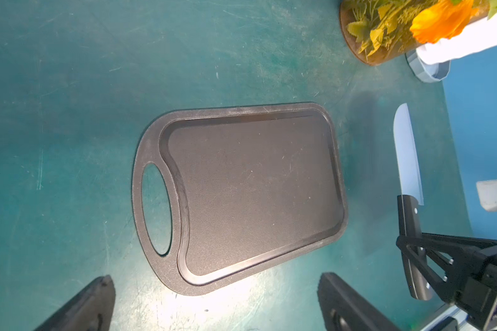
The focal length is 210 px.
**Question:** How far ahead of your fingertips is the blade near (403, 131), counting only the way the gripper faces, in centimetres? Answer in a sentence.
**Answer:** Projected onto the approach axis, the distance from the fingertips to the blade near (403, 131) comes to 22.7 cm.

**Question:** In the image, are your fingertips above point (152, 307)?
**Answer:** Yes.

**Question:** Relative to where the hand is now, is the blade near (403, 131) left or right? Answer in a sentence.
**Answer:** For alignment with the blade near (403, 131), the direction of travel is right.

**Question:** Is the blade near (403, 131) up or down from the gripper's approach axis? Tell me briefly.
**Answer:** Move the gripper down.

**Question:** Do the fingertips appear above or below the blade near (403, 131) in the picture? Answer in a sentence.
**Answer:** In the picture, the fingertips are below the blade near (403, 131).

